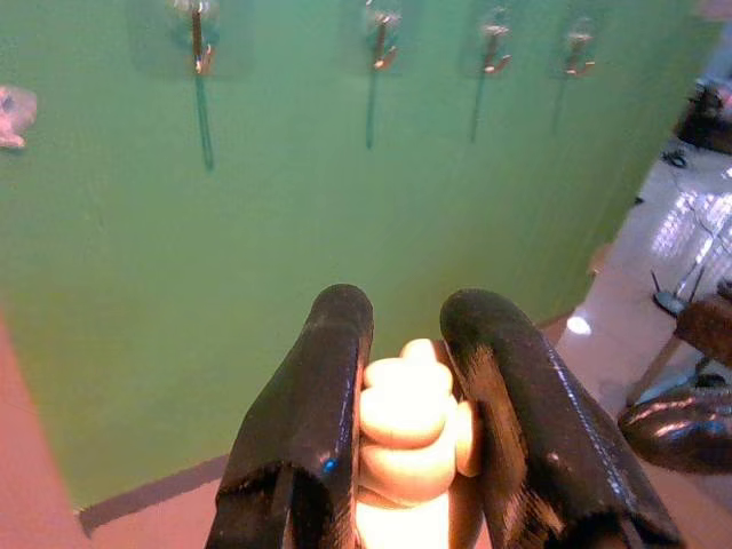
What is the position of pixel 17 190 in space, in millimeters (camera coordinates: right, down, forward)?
(-156, -37, 206)

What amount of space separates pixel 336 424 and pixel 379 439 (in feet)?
0.046

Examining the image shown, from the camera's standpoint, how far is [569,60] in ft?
1.206

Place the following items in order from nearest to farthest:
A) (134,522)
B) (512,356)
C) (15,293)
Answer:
1. (512,356)
2. (15,293)
3. (134,522)

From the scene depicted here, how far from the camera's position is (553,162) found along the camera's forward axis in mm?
428

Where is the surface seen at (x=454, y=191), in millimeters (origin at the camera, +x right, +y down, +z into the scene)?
(68, -65, 371)

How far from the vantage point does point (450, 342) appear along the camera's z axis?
0.091 m

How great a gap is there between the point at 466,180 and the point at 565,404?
0.328 meters

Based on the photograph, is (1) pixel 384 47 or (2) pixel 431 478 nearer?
(2) pixel 431 478

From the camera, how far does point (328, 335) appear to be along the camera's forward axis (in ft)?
0.262

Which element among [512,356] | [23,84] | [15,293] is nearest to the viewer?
[512,356]

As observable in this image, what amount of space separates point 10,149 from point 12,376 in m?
0.130

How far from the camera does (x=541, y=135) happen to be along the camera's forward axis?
1.301ft

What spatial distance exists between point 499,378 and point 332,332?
2.9cm

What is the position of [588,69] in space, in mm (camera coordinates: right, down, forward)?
(184, -171, 387)

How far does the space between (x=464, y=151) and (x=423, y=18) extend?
10.5 centimetres

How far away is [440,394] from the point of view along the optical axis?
0.077 meters

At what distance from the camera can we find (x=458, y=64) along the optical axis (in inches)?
12.13

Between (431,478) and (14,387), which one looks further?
(14,387)

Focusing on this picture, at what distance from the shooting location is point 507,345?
0.072 metres

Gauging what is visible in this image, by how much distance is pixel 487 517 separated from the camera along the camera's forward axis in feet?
0.236

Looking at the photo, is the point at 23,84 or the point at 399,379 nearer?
the point at 399,379

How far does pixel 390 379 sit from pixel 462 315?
2.0 cm
